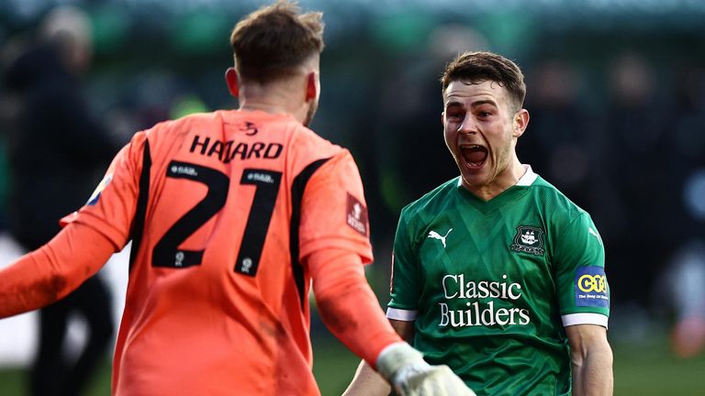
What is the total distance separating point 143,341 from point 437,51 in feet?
46.3

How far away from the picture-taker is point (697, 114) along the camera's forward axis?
3014 cm

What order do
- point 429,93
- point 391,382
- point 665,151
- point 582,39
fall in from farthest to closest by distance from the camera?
point 582,39, point 665,151, point 429,93, point 391,382

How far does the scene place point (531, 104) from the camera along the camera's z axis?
2616 centimetres

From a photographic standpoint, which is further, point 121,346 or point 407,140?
point 407,140

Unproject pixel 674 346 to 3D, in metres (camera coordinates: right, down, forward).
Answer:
(3.52, 1.63, 27.89)

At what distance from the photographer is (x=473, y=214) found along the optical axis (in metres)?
10.6

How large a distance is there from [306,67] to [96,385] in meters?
13.3

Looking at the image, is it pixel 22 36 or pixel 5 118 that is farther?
pixel 22 36

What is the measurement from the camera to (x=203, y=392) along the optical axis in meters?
8.35

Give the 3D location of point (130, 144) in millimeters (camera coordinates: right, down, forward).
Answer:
(-780, -189, 8961)

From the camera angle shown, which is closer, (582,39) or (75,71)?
(75,71)

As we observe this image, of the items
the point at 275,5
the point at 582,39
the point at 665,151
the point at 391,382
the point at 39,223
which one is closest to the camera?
the point at 391,382

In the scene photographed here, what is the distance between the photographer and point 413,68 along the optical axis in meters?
25.7

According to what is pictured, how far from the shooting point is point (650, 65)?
37156 millimetres

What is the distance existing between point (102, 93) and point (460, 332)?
22.0 meters

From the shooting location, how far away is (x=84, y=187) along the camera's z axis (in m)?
18.9

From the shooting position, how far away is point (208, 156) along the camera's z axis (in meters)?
8.85

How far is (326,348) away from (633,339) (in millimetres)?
4461

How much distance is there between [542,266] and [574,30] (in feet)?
84.6

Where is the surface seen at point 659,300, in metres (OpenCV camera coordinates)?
(3.89, 1.30, 32.31)

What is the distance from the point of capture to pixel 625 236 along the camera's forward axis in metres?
30.6

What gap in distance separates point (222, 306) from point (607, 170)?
831 inches
